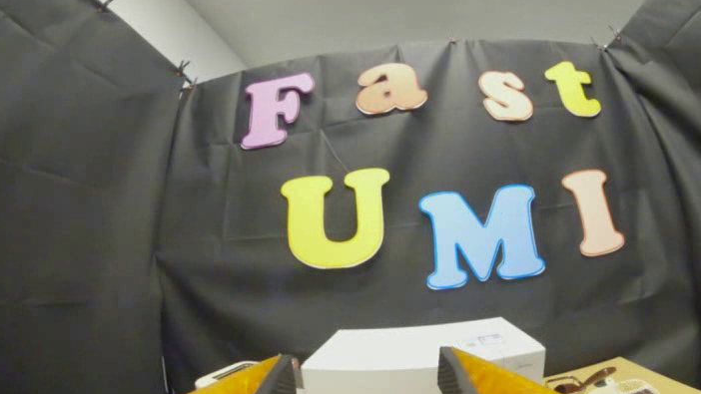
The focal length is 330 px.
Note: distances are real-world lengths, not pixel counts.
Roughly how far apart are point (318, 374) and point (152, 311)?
2.470 ft

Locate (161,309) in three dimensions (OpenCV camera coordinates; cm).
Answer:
(-68.0, 44.8, 93.0)

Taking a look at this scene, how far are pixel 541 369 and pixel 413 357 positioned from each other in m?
0.241

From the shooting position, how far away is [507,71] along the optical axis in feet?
3.557

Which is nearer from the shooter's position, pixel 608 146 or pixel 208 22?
pixel 608 146

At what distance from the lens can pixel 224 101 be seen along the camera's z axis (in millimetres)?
1265

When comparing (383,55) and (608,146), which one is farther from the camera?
(383,55)

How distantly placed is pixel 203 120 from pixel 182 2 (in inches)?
70.97

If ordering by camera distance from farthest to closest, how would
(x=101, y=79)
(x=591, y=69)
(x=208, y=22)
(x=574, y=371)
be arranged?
1. (x=208, y=22)
2. (x=591, y=69)
3. (x=101, y=79)
4. (x=574, y=371)

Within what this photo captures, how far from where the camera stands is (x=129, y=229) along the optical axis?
2.949ft

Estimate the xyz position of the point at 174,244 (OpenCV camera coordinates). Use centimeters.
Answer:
(-63.5, 18.9, 101.4)

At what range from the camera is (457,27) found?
2224 millimetres

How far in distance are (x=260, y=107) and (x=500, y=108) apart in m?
0.932

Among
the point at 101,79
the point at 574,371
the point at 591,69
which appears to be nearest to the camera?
the point at 574,371

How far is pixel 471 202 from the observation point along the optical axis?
0.929 m

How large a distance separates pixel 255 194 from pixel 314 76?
61.7 cm

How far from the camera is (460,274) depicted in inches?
34.02

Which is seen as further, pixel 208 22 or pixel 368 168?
pixel 208 22

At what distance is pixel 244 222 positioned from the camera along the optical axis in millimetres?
1028

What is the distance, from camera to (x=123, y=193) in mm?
905

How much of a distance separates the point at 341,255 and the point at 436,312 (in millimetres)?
343

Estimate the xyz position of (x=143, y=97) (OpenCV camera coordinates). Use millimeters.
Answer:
(-848, -473, 1051)

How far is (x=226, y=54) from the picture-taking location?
2562mm
